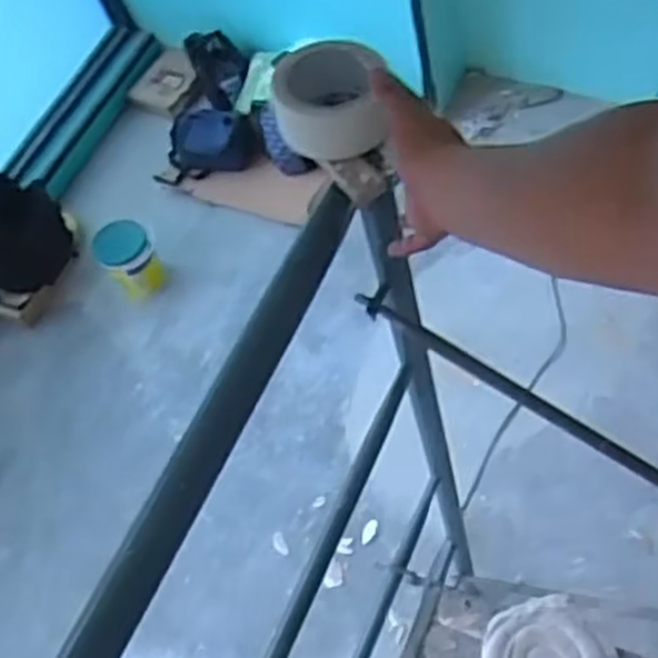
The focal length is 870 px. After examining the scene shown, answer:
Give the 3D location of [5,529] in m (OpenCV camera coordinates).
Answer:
(-0.956, 0.596, 2.635)

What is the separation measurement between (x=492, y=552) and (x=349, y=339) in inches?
29.07

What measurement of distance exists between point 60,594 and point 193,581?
0.528 metres

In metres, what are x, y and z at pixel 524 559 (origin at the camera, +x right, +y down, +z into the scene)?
(0.491, 0.581, 2.145)

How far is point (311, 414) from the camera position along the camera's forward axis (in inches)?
96.66

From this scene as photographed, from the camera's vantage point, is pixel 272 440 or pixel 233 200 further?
pixel 233 200

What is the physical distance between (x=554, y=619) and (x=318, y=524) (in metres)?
1.083

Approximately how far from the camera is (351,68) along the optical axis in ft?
2.561

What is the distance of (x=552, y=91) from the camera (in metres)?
2.741

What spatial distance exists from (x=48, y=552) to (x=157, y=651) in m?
0.611

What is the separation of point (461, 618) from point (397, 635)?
0.801m

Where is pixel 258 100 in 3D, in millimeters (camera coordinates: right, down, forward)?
(-225, -739, 2890)

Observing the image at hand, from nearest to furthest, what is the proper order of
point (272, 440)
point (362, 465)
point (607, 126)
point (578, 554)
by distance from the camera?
point (607, 126) → point (362, 465) → point (578, 554) → point (272, 440)

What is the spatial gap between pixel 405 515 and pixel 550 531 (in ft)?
1.230

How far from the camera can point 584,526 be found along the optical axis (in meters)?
2.146

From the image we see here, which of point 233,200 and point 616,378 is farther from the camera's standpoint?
point 233,200

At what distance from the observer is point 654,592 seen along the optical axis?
202.0 cm

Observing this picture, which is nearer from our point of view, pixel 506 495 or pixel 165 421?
pixel 506 495

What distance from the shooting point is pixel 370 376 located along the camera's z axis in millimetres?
2495

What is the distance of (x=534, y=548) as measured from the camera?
7.018 feet

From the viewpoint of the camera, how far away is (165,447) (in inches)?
99.76

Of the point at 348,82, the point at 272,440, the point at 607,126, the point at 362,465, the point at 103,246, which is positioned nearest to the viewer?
the point at 607,126

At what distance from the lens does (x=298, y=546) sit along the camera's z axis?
2.272 meters
